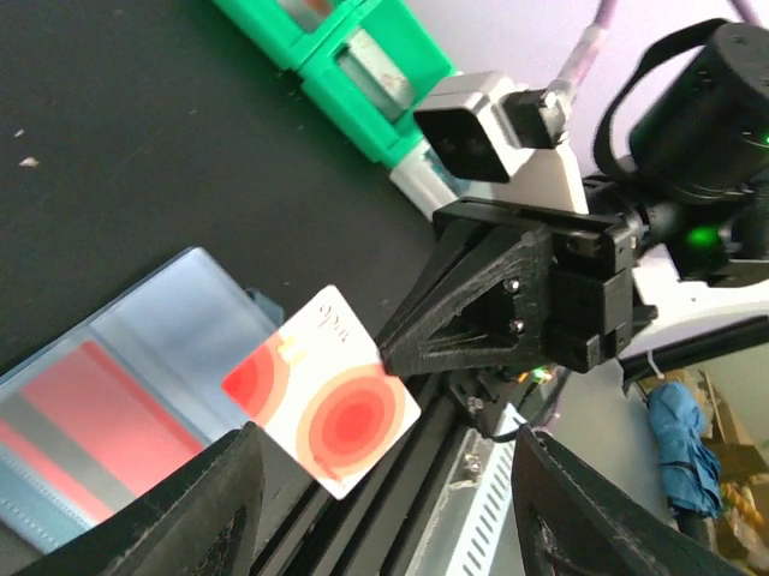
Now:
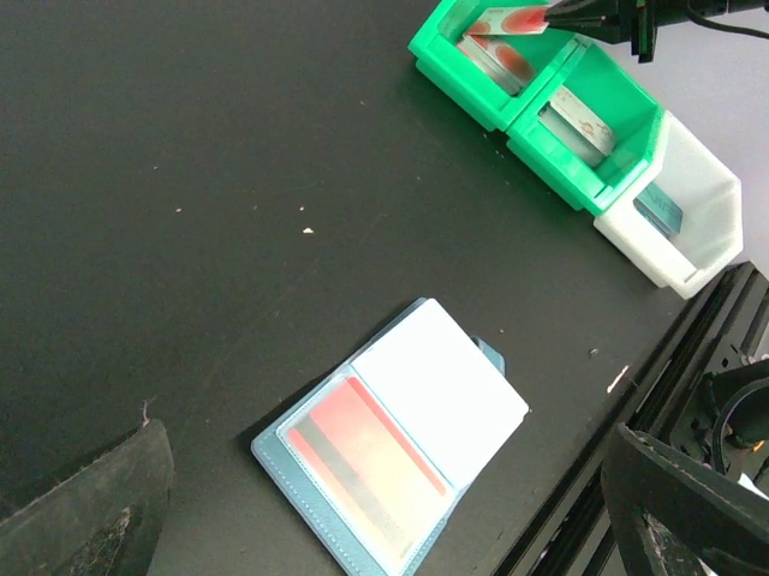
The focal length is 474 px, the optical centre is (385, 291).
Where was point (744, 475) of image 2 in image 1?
[510, 405]
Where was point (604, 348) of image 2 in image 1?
[394, 298]
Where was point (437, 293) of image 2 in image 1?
[212, 242]
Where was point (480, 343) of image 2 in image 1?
[256, 297]
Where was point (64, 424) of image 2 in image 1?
out of view
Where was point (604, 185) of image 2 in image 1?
[398, 137]
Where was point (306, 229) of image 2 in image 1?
[28, 160]
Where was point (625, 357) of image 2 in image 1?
hidden
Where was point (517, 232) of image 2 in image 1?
[309, 180]
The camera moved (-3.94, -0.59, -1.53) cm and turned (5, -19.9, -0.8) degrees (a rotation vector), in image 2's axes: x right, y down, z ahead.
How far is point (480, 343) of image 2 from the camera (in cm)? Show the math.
Match in image 1: (256, 297)
Lens distortion: small
Corrected for the turn = (256, 297) rotated by (-5, 19.9, 0.8) degrees = (423, 337)
Parallax in x = 423 - 480 = -57 px
Pixels from centre = 423 - 385 = 38 px
Depth = (focal length · move right - pixels from centre · move ahead) / parallax = (474 · (-3.94) - 38 · (-1.53)) / (-57) = (-1867.56 - (-58.14)) / (-57) = -1809.42 / (-57) = 31.7 cm
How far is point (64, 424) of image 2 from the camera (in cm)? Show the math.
Match in image 1: out of view, so can't triangulate
Estimated depth ≈ 20.3 cm
